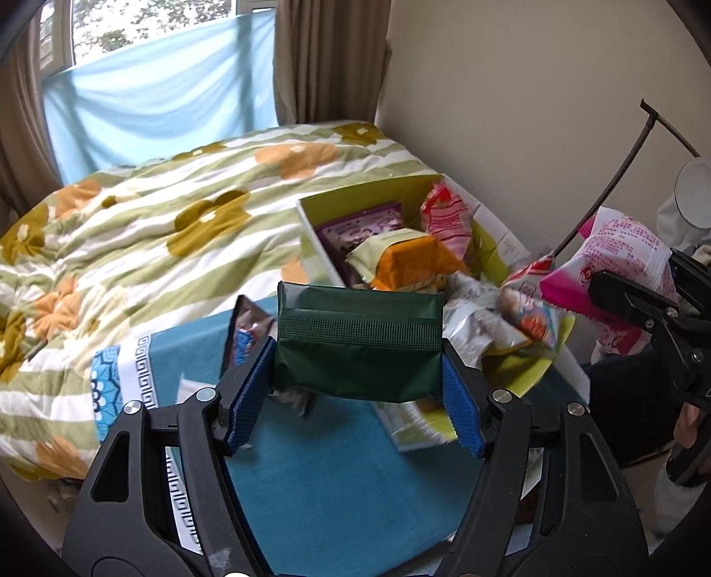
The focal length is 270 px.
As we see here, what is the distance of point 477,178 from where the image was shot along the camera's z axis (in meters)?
0.861

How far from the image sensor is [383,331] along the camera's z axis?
108 mm

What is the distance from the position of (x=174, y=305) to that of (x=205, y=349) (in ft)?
0.924

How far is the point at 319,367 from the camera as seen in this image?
106mm

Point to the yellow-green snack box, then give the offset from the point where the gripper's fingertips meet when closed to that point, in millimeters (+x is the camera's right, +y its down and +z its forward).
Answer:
(311, 231), offset (-43, -75, 137)

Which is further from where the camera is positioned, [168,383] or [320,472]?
[168,383]

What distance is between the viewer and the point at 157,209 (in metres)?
0.646

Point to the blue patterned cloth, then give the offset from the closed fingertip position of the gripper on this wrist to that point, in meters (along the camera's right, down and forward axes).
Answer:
(333,488), offset (-0.023, 0.196, 0.091)

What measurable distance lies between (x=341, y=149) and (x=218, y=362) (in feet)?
2.745

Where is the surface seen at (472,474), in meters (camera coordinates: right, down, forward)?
(0.137, 0.239, 0.232)

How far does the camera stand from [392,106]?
111.7 cm

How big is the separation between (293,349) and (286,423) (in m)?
0.215

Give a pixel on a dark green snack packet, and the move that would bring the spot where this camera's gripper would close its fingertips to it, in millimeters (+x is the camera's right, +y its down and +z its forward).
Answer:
[358,349], offset (1, -4, -25)

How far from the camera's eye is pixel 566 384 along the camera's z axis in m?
0.283

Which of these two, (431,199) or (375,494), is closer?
(375,494)

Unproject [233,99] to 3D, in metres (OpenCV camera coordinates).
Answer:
(-0.580, -0.823, 1.013)

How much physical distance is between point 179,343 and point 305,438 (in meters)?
0.206

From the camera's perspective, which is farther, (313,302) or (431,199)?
(431,199)

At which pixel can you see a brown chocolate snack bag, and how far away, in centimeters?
(245, 333), 24.9 centimeters

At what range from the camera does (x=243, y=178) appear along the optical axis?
2.479 ft

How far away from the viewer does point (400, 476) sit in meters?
0.235
